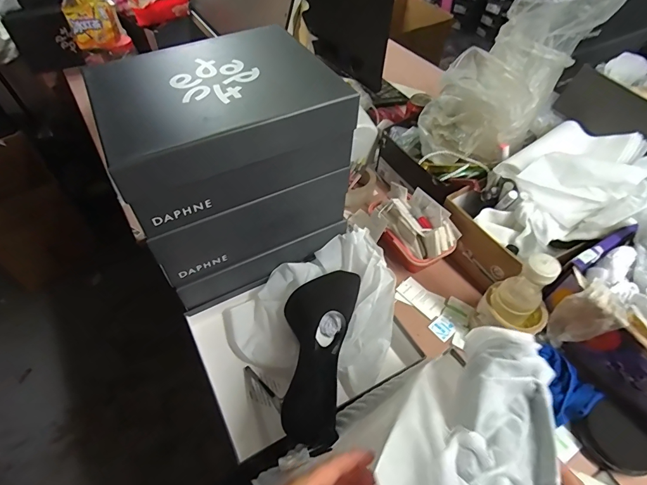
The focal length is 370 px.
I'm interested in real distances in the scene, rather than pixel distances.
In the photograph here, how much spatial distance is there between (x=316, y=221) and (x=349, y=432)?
0.308 metres

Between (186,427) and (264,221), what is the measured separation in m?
0.937

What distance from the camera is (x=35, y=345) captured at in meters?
1.276

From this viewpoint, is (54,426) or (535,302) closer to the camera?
(535,302)

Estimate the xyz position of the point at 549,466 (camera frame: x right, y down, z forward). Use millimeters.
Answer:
(192, 191, 336)

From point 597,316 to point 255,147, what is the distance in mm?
501

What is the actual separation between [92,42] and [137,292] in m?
0.893

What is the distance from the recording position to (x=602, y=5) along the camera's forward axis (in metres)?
0.627

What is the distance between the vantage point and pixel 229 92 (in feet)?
1.487

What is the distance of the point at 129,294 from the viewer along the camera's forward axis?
1.436m

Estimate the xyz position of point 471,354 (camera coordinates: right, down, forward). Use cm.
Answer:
(15.4, 11.7, 40.5)

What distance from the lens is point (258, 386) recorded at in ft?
1.869

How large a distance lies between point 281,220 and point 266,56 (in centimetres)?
24.4

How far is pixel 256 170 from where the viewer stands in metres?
0.463

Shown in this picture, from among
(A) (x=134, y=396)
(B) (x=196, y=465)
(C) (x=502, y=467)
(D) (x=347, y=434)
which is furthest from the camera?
(A) (x=134, y=396)

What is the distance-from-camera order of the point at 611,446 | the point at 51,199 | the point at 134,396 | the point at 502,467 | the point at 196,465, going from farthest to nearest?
the point at 51,199 > the point at 134,396 > the point at 196,465 > the point at 611,446 > the point at 502,467

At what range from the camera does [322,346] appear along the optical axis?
579 millimetres

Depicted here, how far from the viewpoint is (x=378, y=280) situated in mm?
593

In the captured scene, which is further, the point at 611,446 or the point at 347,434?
the point at 611,446

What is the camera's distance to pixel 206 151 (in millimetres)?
406

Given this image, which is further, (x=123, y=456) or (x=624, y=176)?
(x=123, y=456)

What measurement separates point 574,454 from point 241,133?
1.994ft

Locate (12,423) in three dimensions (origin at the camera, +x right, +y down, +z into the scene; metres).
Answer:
(-0.964, 0.560, 1.107)
